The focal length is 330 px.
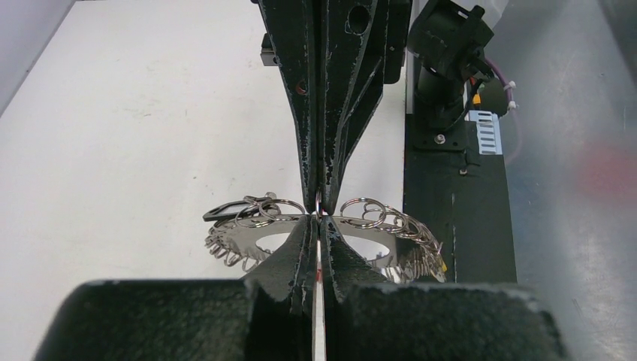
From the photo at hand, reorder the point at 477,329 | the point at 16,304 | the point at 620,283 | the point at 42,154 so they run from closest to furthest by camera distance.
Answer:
the point at 477,329
the point at 620,283
the point at 16,304
the point at 42,154

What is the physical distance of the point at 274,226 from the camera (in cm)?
15.9

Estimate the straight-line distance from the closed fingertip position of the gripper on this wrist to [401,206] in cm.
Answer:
28.5

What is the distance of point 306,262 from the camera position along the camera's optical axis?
3.59 inches

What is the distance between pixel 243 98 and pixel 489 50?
0.395m

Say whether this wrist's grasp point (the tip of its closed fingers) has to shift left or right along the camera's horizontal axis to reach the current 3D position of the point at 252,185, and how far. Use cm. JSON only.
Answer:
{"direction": "left", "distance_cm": 9.5}

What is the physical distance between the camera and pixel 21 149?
0.523 metres

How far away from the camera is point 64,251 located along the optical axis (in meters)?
0.441

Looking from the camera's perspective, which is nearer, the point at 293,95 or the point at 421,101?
the point at 293,95

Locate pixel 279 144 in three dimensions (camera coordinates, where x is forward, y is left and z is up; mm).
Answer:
(473, 63, 56)

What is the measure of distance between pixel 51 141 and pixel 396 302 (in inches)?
26.36

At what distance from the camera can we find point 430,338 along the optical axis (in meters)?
0.030

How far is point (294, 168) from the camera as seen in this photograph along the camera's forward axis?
0.454m

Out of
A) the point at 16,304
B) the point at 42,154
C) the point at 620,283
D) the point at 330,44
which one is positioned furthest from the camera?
the point at 42,154

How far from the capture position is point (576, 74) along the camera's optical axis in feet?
1.541

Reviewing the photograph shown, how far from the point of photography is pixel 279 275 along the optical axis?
0.080m

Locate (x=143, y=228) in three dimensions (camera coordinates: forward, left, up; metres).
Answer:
(0.441, 0.244, -0.061)

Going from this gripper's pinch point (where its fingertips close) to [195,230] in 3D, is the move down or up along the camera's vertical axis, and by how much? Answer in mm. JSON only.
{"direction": "down", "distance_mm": 44}

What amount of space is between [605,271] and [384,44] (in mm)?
385

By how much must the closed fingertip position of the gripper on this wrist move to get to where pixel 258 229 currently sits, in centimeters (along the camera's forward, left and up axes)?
(1.4, 3.1, -0.5)

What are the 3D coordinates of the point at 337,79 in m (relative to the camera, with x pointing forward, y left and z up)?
(0.130, -0.006, 0.041)

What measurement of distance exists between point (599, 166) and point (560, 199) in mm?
72

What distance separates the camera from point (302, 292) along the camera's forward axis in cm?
6.9

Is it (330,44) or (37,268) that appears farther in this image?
(37,268)

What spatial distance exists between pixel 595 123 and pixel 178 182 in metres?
0.580

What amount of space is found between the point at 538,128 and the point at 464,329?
1.656 ft

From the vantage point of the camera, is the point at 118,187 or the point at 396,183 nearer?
the point at 396,183
